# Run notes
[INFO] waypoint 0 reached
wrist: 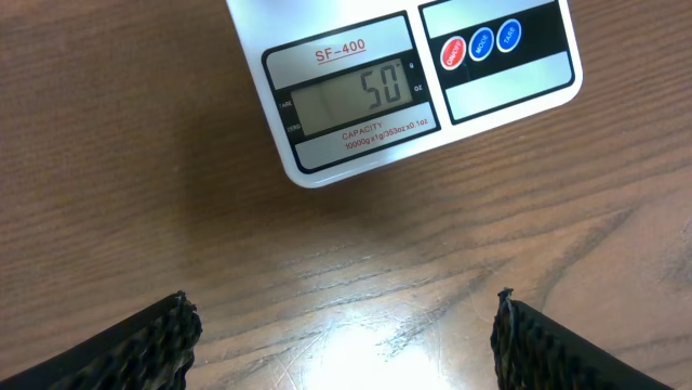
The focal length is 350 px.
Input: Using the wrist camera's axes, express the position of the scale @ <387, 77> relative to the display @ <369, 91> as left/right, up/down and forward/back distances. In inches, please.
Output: right 0.3, then up 0.3, then forward 0.0
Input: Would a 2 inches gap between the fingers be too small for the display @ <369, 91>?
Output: No.
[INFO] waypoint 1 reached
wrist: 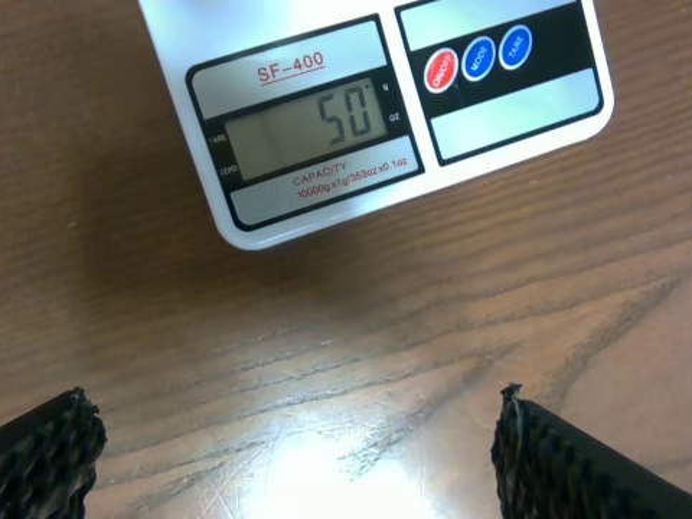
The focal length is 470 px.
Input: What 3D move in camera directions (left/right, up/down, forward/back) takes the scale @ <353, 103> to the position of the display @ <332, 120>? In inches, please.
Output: left 0.3, then down 0.2, then back 0.0
